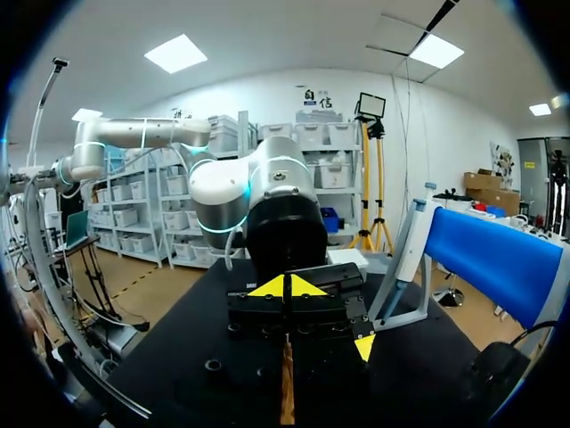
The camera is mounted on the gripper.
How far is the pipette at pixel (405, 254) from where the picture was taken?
Approximately 0.22 meters.
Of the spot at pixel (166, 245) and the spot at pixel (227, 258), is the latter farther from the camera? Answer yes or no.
No.
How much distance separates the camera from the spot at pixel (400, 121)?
Approximately 2.07 meters.
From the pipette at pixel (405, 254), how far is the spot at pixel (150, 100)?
Approximately 3.70 meters.
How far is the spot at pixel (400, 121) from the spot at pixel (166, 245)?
Approximately 3.56 meters.
